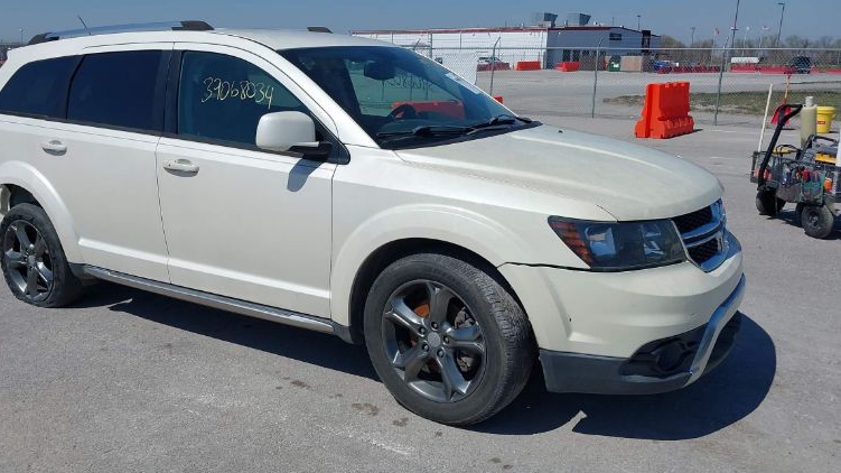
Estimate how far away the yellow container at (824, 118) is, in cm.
920.3
